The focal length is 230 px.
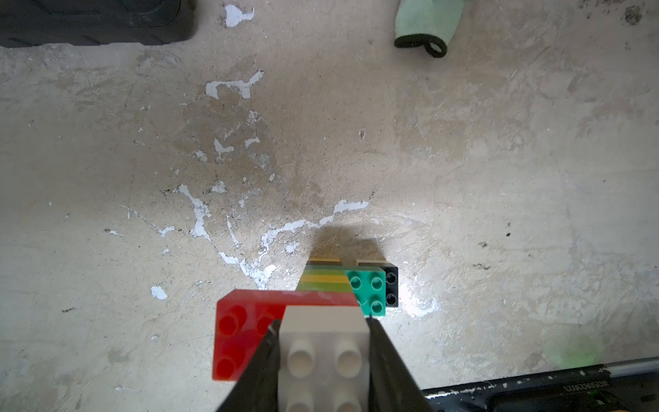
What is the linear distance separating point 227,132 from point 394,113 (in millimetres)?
171

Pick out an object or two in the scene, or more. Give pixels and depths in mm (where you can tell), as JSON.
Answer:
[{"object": "red brick", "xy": [235, 334], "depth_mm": 94}, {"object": "black leg brick", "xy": [391, 290]}]

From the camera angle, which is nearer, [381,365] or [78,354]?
[381,365]

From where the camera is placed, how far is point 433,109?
23.5cm

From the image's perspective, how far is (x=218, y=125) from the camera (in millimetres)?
233

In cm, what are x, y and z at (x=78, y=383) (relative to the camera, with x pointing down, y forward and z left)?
(17.3, 23.5, 25.4)

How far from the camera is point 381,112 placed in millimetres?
235

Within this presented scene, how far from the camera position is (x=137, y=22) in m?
0.19

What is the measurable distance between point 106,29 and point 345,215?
10.20 inches

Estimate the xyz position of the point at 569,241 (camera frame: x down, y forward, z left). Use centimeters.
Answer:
(3.8, 23.8, -25.1)

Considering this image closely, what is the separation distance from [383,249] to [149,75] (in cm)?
28.8

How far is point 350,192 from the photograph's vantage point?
0.23 m

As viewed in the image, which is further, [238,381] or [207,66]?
[207,66]

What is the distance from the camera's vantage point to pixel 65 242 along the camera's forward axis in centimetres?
23.3

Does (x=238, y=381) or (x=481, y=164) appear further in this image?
(x=481, y=164)

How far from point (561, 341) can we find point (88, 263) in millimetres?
492

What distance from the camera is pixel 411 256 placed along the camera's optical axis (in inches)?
9.32

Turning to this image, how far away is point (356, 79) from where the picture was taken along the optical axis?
0.23 m
